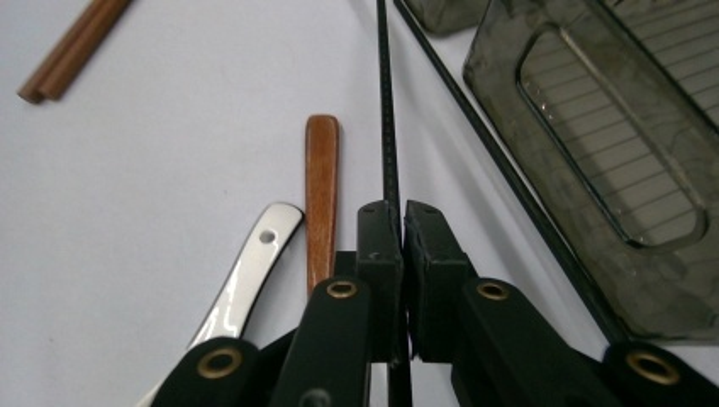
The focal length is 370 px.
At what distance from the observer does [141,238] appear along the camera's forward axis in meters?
0.16

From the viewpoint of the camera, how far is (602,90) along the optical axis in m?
0.12

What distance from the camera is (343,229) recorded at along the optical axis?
16.1 centimetres

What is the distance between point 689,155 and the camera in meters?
0.10

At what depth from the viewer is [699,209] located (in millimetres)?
102

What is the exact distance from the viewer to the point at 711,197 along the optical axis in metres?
0.10

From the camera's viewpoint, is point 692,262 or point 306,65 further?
point 306,65

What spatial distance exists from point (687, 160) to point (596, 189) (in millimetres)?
34

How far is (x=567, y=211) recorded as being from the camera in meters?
0.15

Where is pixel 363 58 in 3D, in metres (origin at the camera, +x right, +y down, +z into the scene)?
(0.002, -0.079, 0.199)

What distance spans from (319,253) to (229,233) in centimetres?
4.2

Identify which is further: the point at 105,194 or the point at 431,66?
the point at 431,66

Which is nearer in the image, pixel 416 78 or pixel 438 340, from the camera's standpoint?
pixel 438 340

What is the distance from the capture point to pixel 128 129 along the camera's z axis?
0.594 feet

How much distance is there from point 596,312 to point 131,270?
192 millimetres

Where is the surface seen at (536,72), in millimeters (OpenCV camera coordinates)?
(68, -50, 140)

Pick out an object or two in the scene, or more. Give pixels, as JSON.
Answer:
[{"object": "shaft", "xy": [389, 128]}]

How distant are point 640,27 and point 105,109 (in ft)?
0.96
